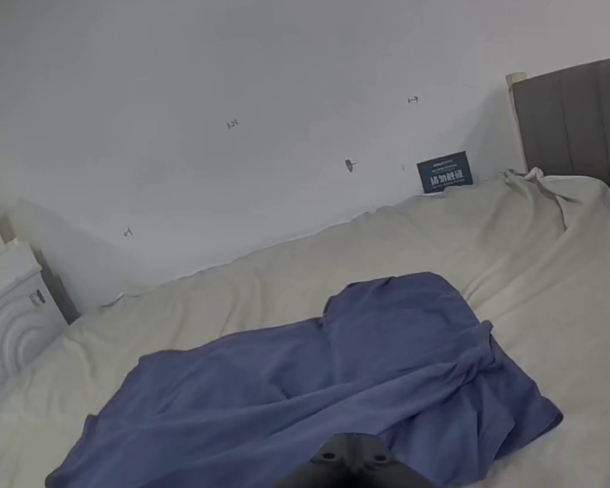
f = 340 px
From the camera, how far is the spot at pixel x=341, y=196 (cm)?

116.9

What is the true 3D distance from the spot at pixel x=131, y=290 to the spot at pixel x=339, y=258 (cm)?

115.6

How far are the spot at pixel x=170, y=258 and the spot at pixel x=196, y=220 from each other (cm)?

22.3

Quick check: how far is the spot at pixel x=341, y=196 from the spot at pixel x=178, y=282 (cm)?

66.4

